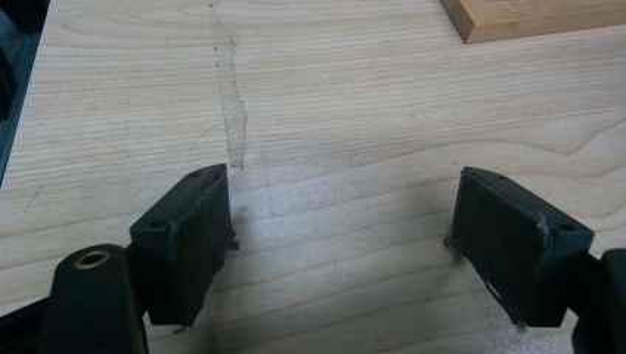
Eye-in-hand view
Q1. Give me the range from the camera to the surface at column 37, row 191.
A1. 10.8 centimeters

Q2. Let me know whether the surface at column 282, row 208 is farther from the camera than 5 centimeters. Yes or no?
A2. yes

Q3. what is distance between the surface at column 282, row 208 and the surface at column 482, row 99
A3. 9.2 centimeters

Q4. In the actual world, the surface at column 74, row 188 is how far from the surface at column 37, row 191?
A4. 1.2 centimeters

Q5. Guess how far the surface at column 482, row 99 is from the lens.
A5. 12.9 centimeters

